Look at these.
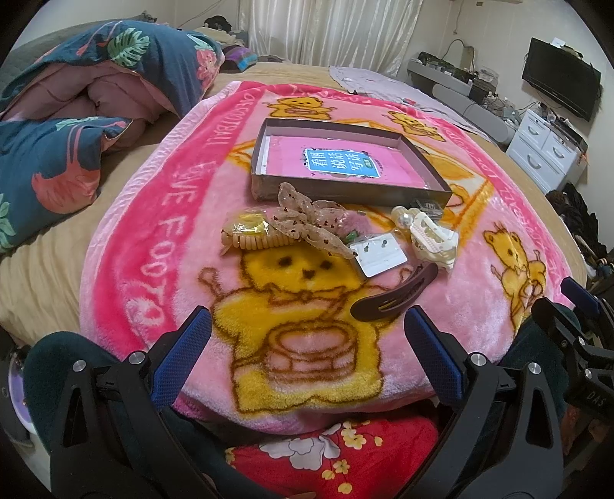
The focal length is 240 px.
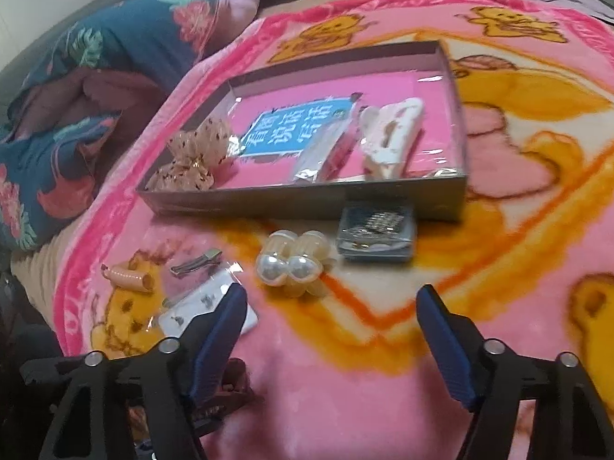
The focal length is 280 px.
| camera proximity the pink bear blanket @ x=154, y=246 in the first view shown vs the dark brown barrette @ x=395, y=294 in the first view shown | the dark brown barrette |
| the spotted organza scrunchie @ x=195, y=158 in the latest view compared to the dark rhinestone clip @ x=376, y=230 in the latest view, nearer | the dark rhinestone clip |
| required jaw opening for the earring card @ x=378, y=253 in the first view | 4.0 cm |
